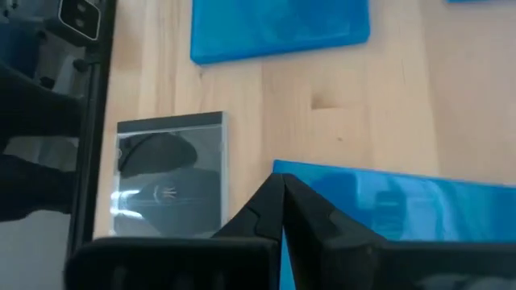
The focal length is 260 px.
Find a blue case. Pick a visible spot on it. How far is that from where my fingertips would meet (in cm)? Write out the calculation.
Where the fingertips would meet: pixel (282, 187), depth ≈ 10.9 cm
Blue case: pixel (243, 28), depth ≈ 25.2 cm
Forward = object depth - fingertip depth = 25.2 - 10.9 = 14.3 cm
Right of the fingertips ≈ -2.4 cm
Down from the fingertips ≈ -13.0 cm
Distance = sqrt(forward^2 + right^2 + down^2) = sqrt(14.3^2 + (-2.4)^2 + (-13.0)^2) = 19.5 cm
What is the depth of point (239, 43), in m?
0.251
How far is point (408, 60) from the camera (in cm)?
21.6
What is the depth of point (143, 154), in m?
0.269
